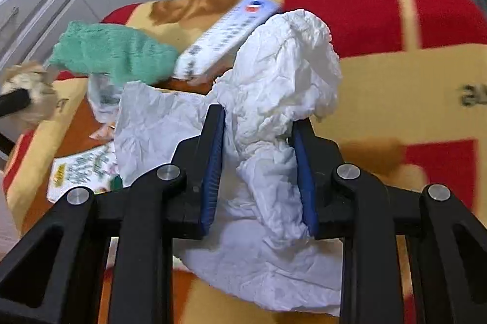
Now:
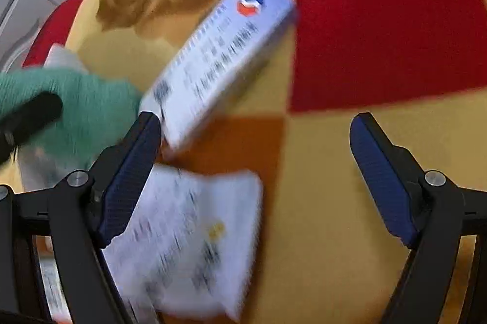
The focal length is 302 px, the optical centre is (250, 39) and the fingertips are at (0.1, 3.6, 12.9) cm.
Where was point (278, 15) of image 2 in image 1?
[270, 11]
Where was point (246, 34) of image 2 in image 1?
[249, 20]
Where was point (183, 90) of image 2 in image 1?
[207, 49]
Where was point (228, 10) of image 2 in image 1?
[240, 9]
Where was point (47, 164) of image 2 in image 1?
[108, 89]
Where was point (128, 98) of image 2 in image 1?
[171, 55]
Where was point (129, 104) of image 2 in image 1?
[172, 58]
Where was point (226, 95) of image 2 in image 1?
[233, 52]
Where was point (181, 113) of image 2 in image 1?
[205, 60]
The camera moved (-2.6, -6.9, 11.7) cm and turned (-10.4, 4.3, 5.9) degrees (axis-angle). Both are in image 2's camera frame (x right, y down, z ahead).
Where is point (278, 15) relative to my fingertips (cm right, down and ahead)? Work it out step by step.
In image 1: (270, 11)
Lens distortion: small
With the camera's turn undone = (270, 11) rotated by (10.4, -4.3, -5.9) degrees = (242, -47)
Disparity in y = -47 − 15 = -62 px
Pixels from centre = -47 − 39 = -86 px
Depth = (focal length × move down − pixels from centre × move ahead) / disparity = (302 × (-6.9) − (-86) × 11.7) / (-62) = (-2083.8 − (-1006.2)) / (-62) = -1077.6 / (-62) = 17.4 cm
Right of the camera = (x − centre x) × depth / focal length = (278 − 250) × 17.4 / 302 = 1.6 cm
Down from the camera = (y − centre y) × depth / focal length = (15 − 39) × 17.4 / 302 = -1.4 cm
Offset = (right, down, depth) − fingertips = (1.6, -1.4, 17.4) − (0.1, 3.6, 12.9) = (1.5, -5.0, 4.5) cm
Between the fingers? no
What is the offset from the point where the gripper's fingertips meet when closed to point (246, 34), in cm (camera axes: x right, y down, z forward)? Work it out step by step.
In image 1: (249, 20)
Lens distortion: small
With the camera's turn undone = (249, 20) rotated by (10.4, -4.3, -5.9) degrees = (221, -35)
Disparity in y = -35 − 34 = -69 px
Pixels from centre = -35 − 39 = -74 px
Depth = (focal length × move down − pixels from centre × move ahead) / disparity = (302 × (-6.9) − (-74) × 11.7) / (-69) = (-2083.8 − (-865.8)) / (-69) = -1218 / (-69) = 17.7 cm
Right of the camera = (x − centre x) × depth / focal length = (246 − 250) × 17.7 / 302 = -0.2 cm
Down from the camera = (y − centre y) × depth / focal length = (34 − 39) × 17.7 / 302 = -0.3 cm
Offset = (right, down, depth) − fingertips = (-0.2, -0.3, 17.7) − (0.1, 3.6, 12.9) = (-0.3, -3.9, 4.8) cm
Between the fingers? no
